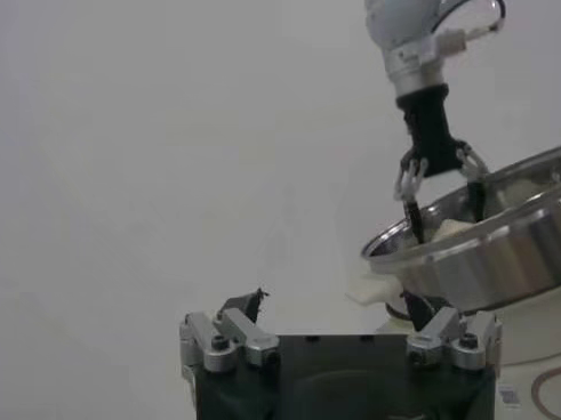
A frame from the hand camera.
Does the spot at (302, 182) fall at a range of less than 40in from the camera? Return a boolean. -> true
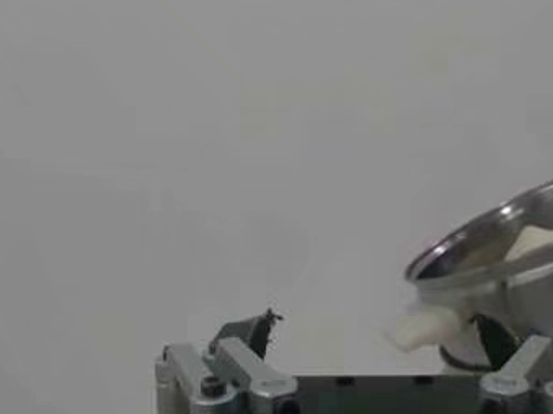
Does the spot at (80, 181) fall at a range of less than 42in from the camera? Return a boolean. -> true
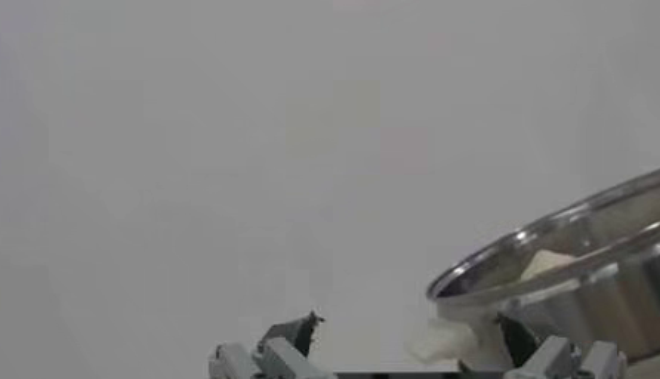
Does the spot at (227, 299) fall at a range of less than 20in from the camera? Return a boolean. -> false
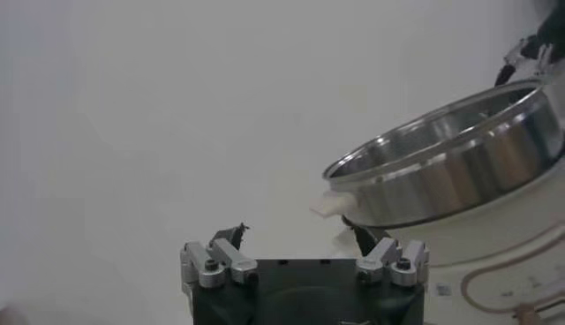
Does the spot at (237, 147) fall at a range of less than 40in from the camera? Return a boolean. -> true
